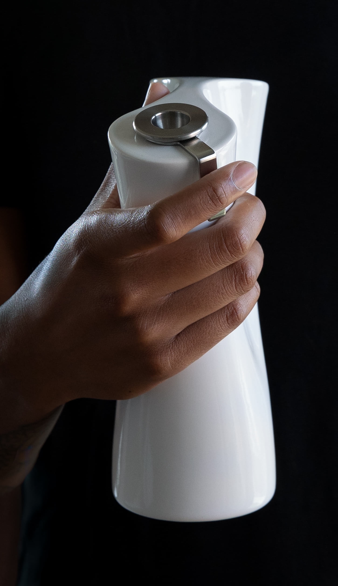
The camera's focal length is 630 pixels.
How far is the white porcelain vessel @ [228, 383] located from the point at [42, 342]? 112 millimeters
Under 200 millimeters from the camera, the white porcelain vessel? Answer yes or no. no
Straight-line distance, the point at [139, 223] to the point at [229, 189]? 43 millimeters
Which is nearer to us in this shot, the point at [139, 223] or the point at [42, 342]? the point at [139, 223]
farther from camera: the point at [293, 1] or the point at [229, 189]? the point at [293, 1]
